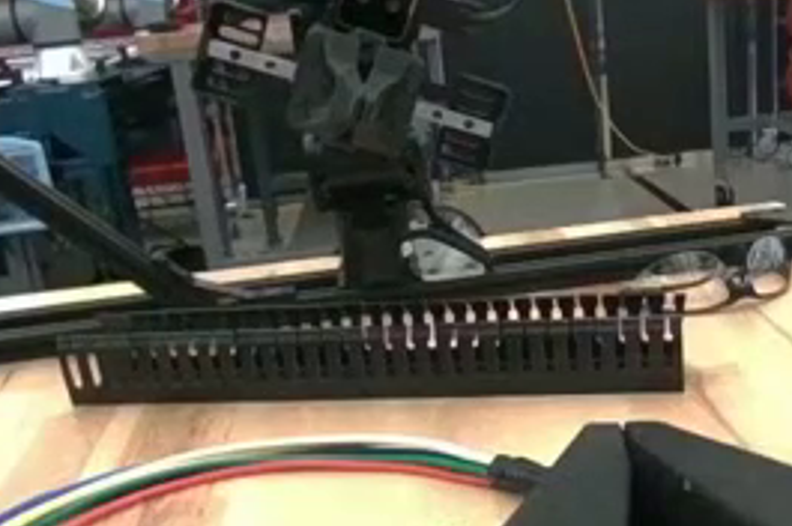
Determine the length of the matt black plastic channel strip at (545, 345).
The actual length of the matt black plastic channel strip at (545, 345) is close to 406 mm.
